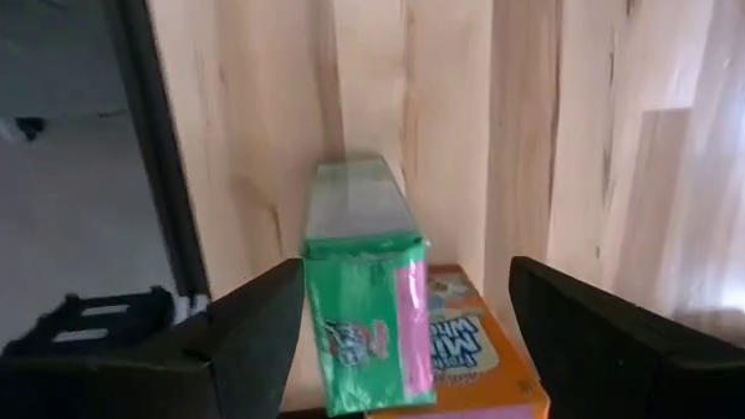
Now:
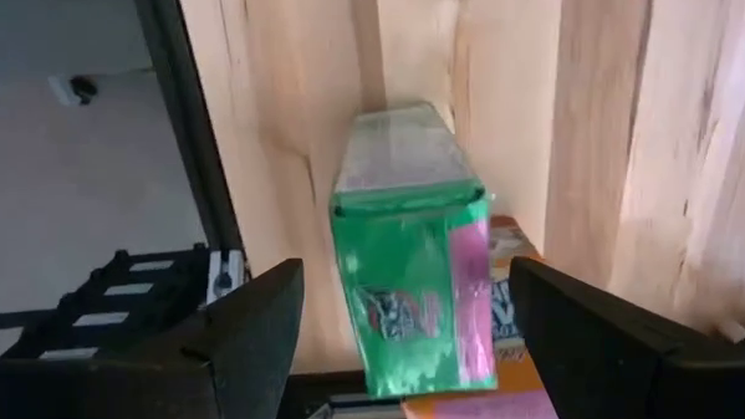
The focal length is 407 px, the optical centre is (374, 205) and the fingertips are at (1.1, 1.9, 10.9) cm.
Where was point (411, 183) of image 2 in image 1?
[366, 231]
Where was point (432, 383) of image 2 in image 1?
[381, 400]
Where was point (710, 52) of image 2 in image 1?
[606, 125]
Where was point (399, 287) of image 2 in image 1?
[355, 320]
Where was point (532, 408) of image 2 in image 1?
out of view
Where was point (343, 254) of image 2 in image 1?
[311, 291]
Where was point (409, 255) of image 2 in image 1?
[365, 292]
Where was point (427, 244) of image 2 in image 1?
[379, 284]
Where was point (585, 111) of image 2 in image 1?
[512, 175]
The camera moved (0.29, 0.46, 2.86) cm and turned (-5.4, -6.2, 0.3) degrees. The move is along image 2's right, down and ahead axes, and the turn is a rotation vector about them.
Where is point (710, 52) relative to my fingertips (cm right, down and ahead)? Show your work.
Same point in image 1: (606, 125)
Lens distortion: small
Without the rotation = (606, 125) rotated by (5.4, 6.2, -0.3) degrees = (675, 75)
Shift in x = 675 - 710 = -35 px
Pixels from centre = 675 - 374 = 301 px
Depth = (focal length * move right - pixels from centre * move ahead) / shift = (407 * 0.29 - 301 * 2.86) / (-35) = (118.03 - 860.86) / (-35) = -742.83 / (-35) = 21.2 cm
Right of the camera ≈ 17.8 cm
Down from the camera ≈ -8.1 cm
From the fingertips = (right, down, depth) - fingertips = (17.8, -8.1, 21.2) - (1.1, 1.9, 10.9) = (16.7, -10.0, 10.3) cm
Between the fingers? no
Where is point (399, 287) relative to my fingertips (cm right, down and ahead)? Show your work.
Same point in image 1: (355, 320)
Lens distortion: small
Without the rotation = (355, 320) rotated by (5.4, 6.2, -0.3) degrees = (400, 280)
Shift in y = 280 - 287 = -7 px, too small to triangulate
Estimated depth ≈ 11.3 cm
Right of the camera = (x - centre x) * depth / focal length = (399 - 374) * 11.3 / 407 = 0.7 cm
Down from the camera = (y - centre y) * depth / focal length = (287 - 205) * 11.3 / 407 = 2.3 cm
From the fingertips = (right, down, depth) - fingertips = (0.7, 2.3, 11.3) - (1.1, 1.9, 10.9) = (-0.4, 0.4, 0.4) cm
Between the fingers? yes
